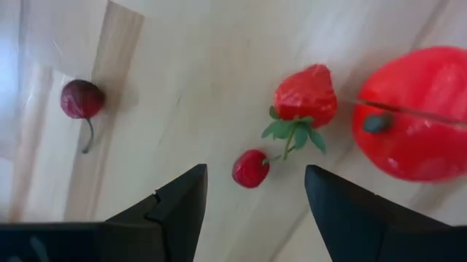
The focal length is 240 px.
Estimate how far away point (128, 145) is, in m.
0.162
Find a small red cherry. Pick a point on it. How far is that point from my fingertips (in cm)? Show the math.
Where the fingertips would meet: at (257, 174), depth ≈ 11.0 cm
Small red cherry: at (250, 168), depth ≈ 14.2 cm
Ahead = object depth − fingertip depth = 14.2 − 11.0 = 3.2 cm
Right of the fingertips ≈ -0.1 cm
Down from the fingertips ≈ 0.2 cm
Distance = √(ahead² + right² + down²) = √(3.2² + (-0.1)² + 0.2²) = 3.2 cm
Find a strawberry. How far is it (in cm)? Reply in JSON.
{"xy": [305, 94], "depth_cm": 11.2}
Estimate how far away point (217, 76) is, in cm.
14.1
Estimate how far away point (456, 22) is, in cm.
12.0
